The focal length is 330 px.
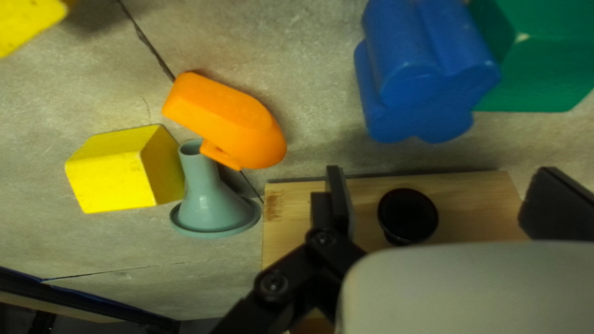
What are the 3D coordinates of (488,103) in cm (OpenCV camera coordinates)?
(6.7, -2.3, 11.6)

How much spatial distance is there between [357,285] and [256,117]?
0.285 ft

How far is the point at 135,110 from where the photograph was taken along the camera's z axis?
16.1cm

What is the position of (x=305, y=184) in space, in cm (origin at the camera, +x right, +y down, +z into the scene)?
(0.5, 1.0, 20.6)

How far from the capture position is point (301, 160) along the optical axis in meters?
0.200

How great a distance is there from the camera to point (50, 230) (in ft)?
0.892

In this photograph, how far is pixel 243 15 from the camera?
121 millimetres

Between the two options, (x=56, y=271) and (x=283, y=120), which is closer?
(x=283, y=120)

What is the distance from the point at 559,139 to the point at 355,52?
0.145 metres

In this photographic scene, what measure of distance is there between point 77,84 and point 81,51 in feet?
0.068

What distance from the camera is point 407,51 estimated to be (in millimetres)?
94

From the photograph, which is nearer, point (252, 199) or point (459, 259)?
point (459, 259)

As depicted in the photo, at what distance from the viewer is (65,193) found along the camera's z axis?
0.737 feet

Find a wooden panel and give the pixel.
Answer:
[290, 234]

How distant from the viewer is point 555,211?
5.19 inches

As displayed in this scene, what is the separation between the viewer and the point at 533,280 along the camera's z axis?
7.1 centimetres

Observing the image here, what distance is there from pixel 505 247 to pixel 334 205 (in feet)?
0.173

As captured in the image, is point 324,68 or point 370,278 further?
point 324,68
